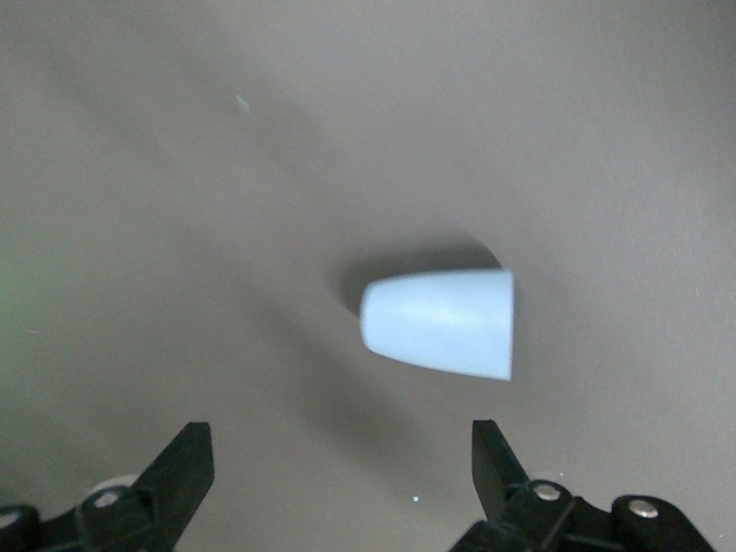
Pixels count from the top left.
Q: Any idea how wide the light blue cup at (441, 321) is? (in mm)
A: 68 millimetres
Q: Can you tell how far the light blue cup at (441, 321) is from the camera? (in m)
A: 0.30 metres
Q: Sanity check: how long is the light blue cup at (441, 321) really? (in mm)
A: 102 millimetres
